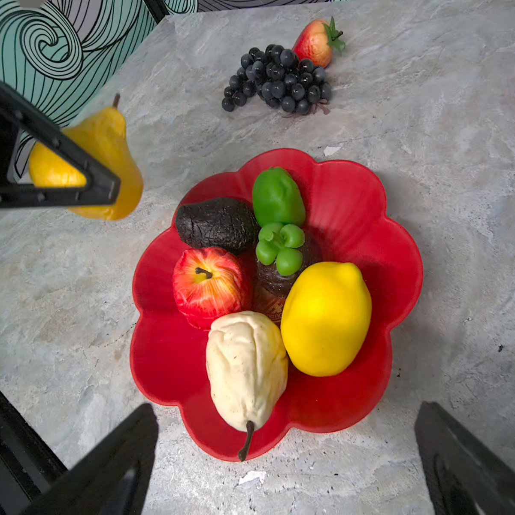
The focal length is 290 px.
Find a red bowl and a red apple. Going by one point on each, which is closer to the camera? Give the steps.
Red bowl: pixel (321, 404), depth ≈ 19.9 cm
Red apple: pixel (212, 281), depth ≈ 23.2 cm
Comparison: 19.9 < 23.2
Closer: red bowl
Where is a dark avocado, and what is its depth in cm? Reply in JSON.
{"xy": [218, 222], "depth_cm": 27.1}
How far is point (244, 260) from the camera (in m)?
0.29
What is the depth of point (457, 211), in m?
0.27
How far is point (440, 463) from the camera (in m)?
0.08
